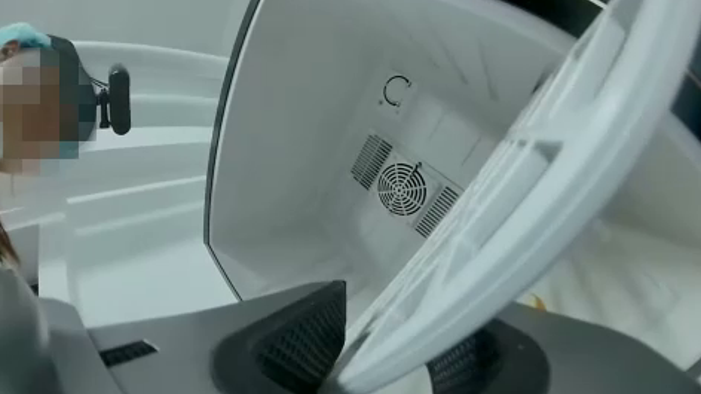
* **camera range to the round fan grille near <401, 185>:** 34 cm
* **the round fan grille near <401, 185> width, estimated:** 8 cm
